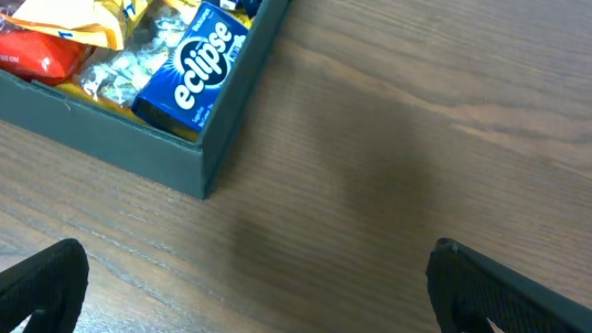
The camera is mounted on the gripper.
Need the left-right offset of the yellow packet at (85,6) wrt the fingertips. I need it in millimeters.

left: 83 millimeters

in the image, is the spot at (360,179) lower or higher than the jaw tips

higher

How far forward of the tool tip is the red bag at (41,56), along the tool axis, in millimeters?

114 millimeters

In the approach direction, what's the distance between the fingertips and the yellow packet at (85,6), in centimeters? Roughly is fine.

11 centimeters

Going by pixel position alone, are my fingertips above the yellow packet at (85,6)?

no

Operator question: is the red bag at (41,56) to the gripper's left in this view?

yes

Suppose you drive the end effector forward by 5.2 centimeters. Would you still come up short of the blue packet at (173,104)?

yes

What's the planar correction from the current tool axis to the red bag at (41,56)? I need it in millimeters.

left: 111 millimeters / up: 32 millimeters

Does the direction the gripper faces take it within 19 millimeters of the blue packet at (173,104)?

no

